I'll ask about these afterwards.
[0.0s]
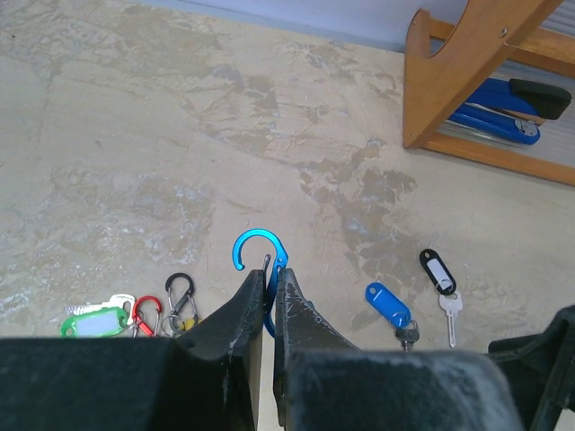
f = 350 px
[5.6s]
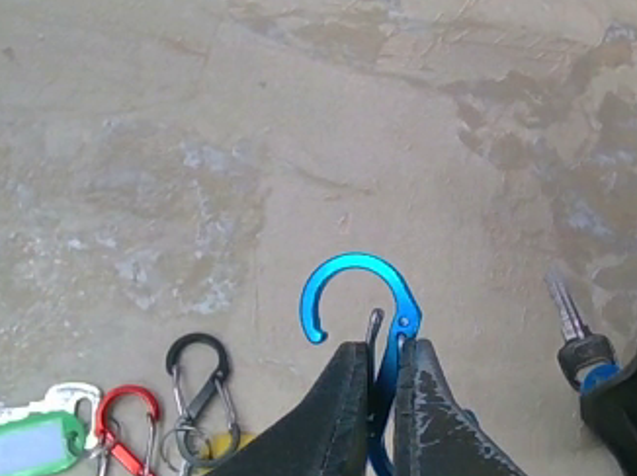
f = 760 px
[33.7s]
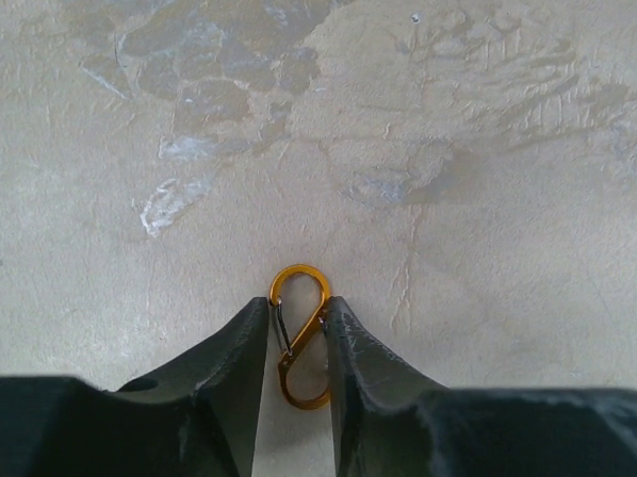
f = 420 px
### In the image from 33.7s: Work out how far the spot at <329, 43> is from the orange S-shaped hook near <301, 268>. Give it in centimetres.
8.9

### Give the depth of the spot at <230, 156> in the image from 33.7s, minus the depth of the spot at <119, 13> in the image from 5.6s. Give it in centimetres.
-19.5

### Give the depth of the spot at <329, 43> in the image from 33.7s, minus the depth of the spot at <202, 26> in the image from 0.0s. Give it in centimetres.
-23.5

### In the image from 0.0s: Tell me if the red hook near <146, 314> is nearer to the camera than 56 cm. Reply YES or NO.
YES

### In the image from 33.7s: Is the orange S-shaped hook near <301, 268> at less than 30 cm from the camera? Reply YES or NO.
YES

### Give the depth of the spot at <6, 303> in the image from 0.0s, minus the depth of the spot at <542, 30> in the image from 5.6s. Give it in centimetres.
-8.6

